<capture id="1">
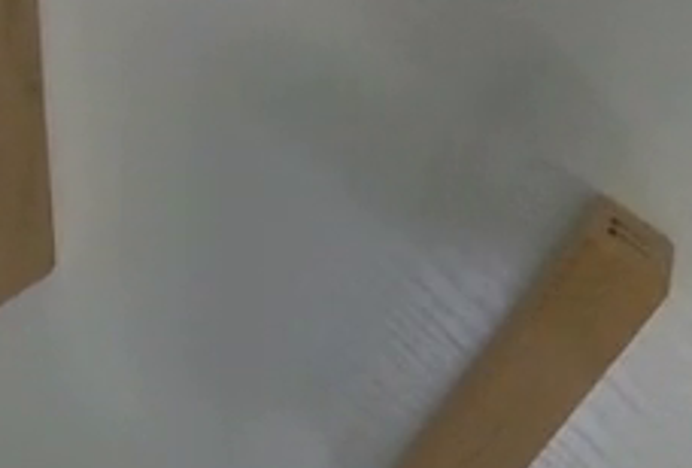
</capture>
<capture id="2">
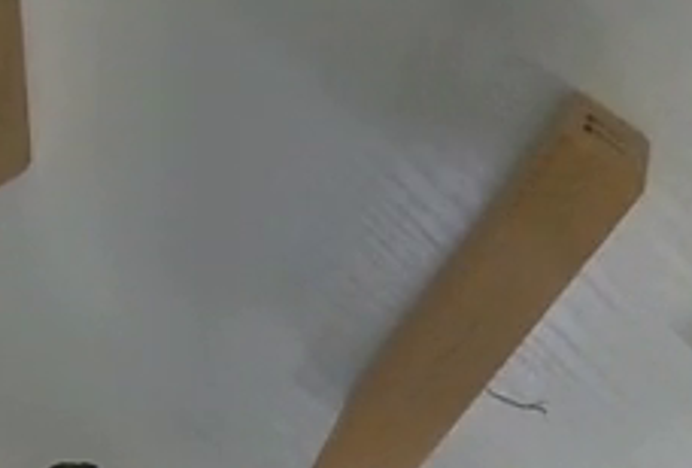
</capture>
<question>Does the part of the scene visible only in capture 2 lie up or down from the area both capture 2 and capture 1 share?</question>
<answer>Down</answer>
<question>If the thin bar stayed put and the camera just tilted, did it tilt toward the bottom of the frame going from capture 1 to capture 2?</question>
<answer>Yes</answer>
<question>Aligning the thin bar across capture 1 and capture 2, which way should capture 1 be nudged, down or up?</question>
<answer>Up</answer>
